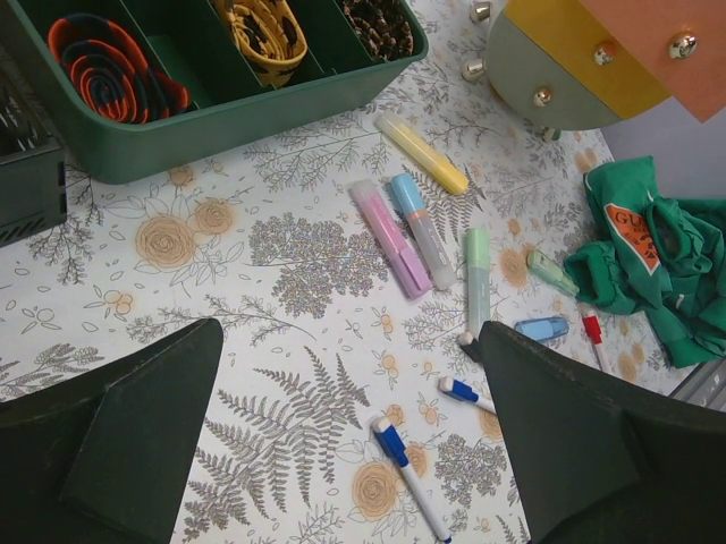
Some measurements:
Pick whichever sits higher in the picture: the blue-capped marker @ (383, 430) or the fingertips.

the fingertips

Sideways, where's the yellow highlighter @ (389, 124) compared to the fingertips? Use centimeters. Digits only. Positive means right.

3.5

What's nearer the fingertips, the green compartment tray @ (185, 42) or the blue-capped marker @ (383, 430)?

blue-capped marker

